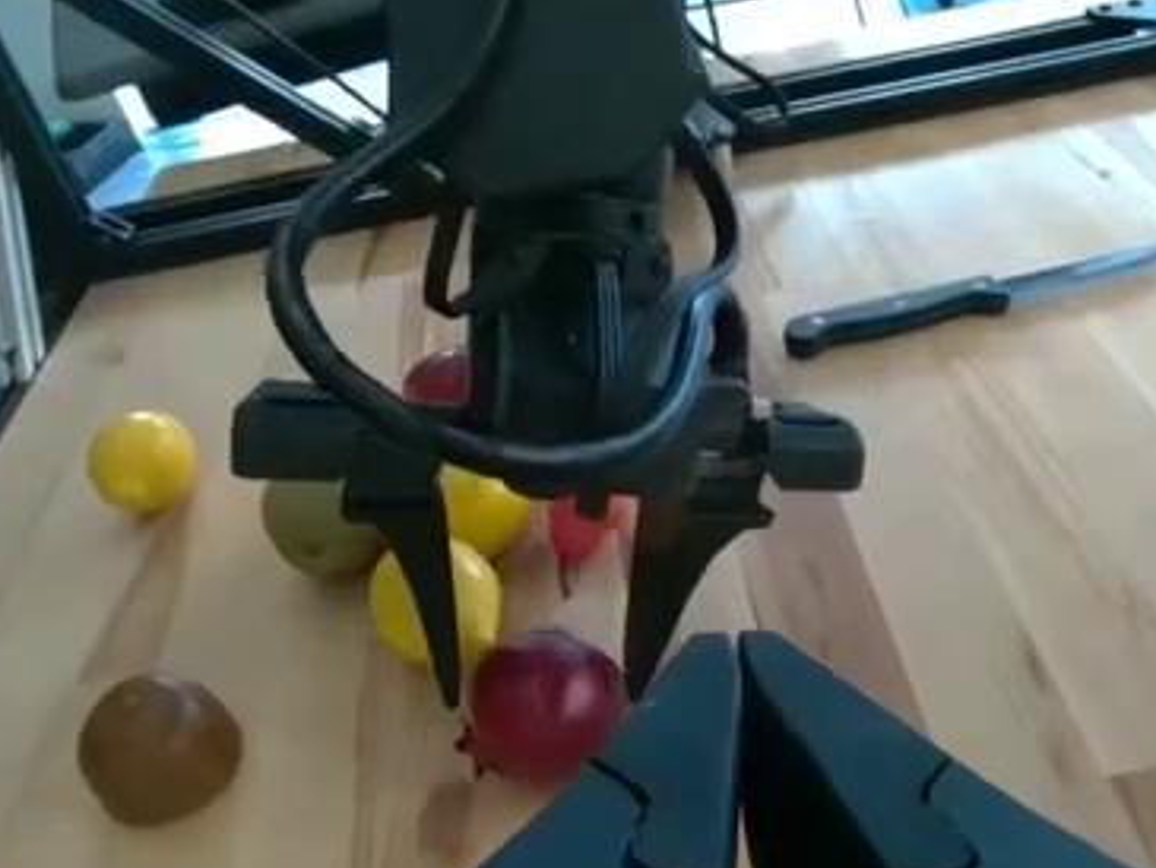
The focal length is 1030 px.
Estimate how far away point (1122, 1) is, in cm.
69.1
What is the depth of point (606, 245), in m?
0.25
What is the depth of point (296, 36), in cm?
82.0
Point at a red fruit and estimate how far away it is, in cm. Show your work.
Position in the image: (543, 698)
Opposite edges: (522, 781), (566, 632)
Span in the image = sqrt((566 - 522)^2 + (781 - 632)^2) = 155 px
Real span: about 4.7 cm
Distance from the camera = focal length * real span / span in the image = 1030 * 4.7 / 155 = 31.2 cm
